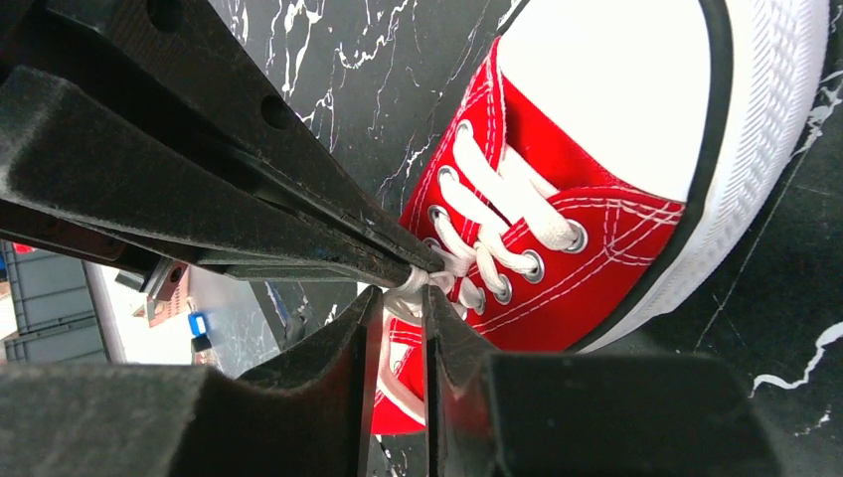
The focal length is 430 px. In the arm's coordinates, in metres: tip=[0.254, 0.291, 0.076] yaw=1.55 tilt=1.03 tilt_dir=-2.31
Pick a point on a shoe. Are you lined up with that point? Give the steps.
Shoe: at (612, 154)
Spot straight below the gripper: (513, 259)
Offset right in the picture ≈ 0.062 m
Offset up in the picture ≈ 0.049 m
Picture right, in the arm's axes = (cos(yaw), sin(yaw)) = (cos(1.55), sin(1.55)) = (0.021, 1.000)
Picture up, in the arm's axes = (-sin(yaw), cos(yaw)) = (-1.000, 0.021)
Move = offset right * picture right + offset up * picture up = 0.062 * (0.021, 1.000) + 0.049 * (-1.000, 0.021) = (-0.048, 0.063) m
Goal = tip + move = (0.254, 0.291) + (-0.048, 0.063) = (0.206, 0.354) m
Length of the move = sqrt((-0.048)^2 + 0.063^2) = 0.079 m
Lined up (within 0.02 m)? 0.079 >= 0.02, so no
